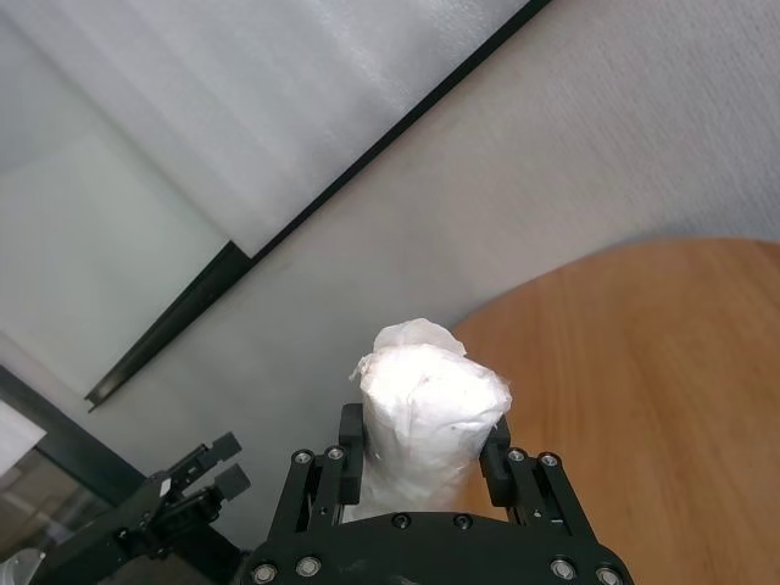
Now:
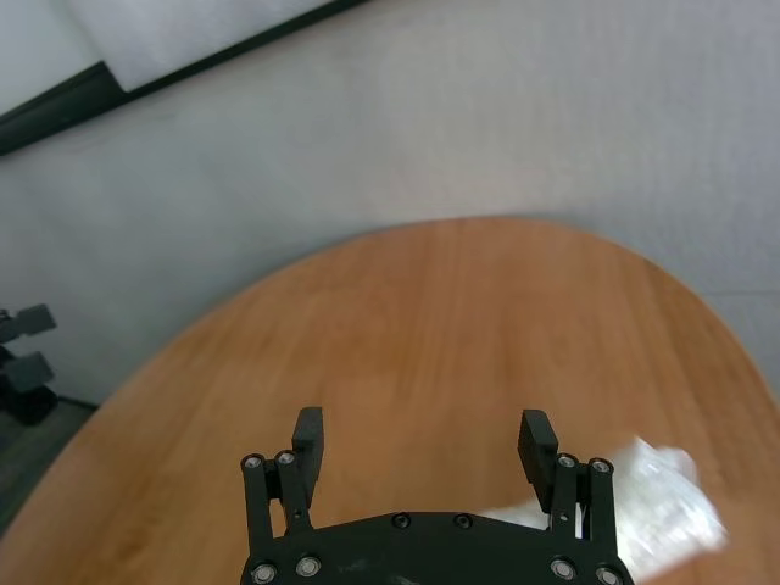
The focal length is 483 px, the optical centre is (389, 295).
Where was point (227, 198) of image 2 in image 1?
[347, 318]
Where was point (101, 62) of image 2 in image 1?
[230, 242]
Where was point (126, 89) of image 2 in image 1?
[250, 256]
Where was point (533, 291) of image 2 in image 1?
[650, 308]
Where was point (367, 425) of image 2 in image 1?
hidden
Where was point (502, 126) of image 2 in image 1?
[566, 173]
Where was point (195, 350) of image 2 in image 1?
hidden
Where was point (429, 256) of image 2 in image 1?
[539, 310]
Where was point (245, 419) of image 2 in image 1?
hidden
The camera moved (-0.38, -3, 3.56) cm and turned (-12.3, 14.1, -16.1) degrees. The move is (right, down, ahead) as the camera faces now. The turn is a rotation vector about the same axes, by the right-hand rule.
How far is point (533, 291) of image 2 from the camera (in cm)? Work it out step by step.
Same point in image 1: (650, 308)
Lens distortion: small
With the camera's turn undone = (650, 308) rotated by (12.3, -14.1, 16.1) degrees = (515, 258)
Disparity in y = 258 - 291 = -33 px
Pixels from centre = 258 - 295 = -37 px
Depth = (focal length × move down - pixels from centre × move ahead) / disparity = (483 × (-3) - (-37) × 3.56) / (-33) = (-1449 - (-131.72)) / (-33) = -1317.28 / (-33) = 39.9 cm
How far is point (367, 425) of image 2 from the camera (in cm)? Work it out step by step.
Same point in image 1: hidden, so can't triangulate
Depth ≈ 35.9 cm
